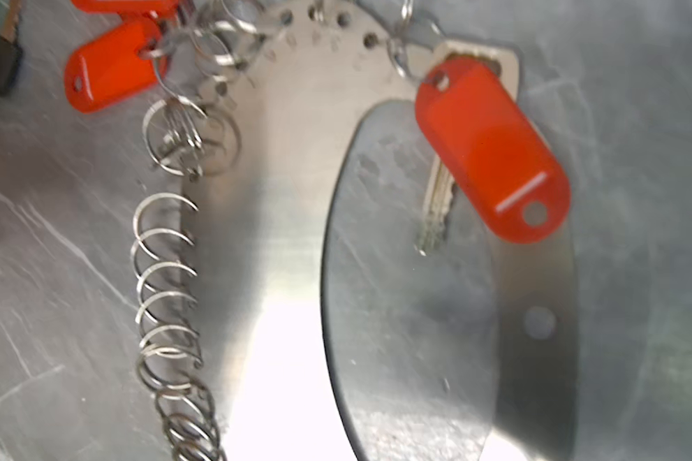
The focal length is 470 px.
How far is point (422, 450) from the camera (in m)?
0.136
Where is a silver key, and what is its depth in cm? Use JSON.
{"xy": [442, 188], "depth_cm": 12.7}
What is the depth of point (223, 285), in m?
0.156
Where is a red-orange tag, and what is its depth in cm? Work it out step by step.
Position in the image: (484, 138)
Edges: (432, 68), (550, 233)
Size in pixels = √((550 − 432)² + (233 − 68)²) = 203 px
Actual size ≈ 5.0 cm
Distance = focal length × actual size ÷ size in pixels = 470 × 5.0 ÷ 203 = 11.6 cm
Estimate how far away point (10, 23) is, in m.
0.182
